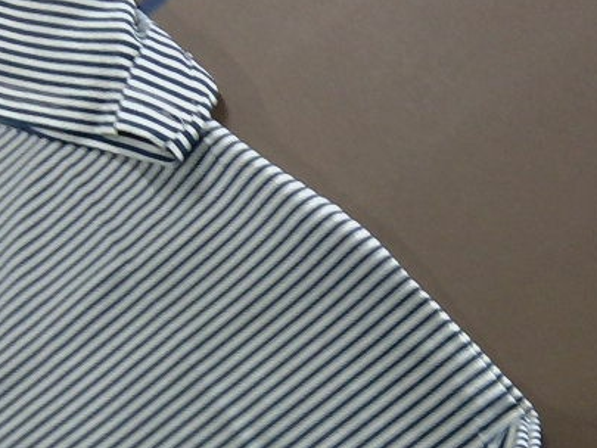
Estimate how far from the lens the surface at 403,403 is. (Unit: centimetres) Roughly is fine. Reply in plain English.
The surface at 403,403 appears at a camera distance of 29 centimeters.
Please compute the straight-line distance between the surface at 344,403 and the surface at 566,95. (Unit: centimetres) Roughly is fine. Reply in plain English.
As the crow flies, the surface at 344,403 to the surface at 566,95 is 17 centimeters.
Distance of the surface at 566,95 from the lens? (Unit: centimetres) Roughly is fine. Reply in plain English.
Along the camera's viewing axis, the surface at 566,95 is 30 centimeters out.
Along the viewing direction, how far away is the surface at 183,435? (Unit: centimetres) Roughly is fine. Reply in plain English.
Looking through the camera, the surface at 183,435 is about 31 centimeters away.
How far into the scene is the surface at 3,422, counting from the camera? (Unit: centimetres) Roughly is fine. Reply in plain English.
In camera coordinates, the surface at 3,422 has a depth of 34 centimeters.
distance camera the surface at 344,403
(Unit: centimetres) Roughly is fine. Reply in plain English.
From the lens, the surface at 344,403 is about 30 centimeters away.
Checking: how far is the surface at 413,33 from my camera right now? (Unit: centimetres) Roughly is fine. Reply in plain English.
The surface at 413,33 lies at roughly 33 centimeters from the camera.
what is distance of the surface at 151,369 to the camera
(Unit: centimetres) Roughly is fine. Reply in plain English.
The surface at 151,369 has a depth from the camera of 33 centimeters.
